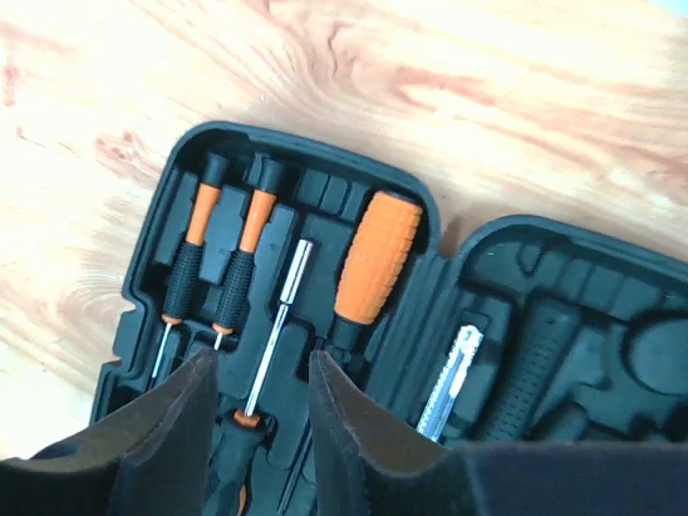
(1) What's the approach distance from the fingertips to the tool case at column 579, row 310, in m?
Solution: Roughly 0.059 metres.
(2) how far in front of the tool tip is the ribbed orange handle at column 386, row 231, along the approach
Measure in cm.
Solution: Approximately 8.7 centimetres.
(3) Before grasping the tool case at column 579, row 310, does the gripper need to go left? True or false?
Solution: False.
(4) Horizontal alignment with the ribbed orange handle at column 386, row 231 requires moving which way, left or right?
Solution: Confirmed: right.
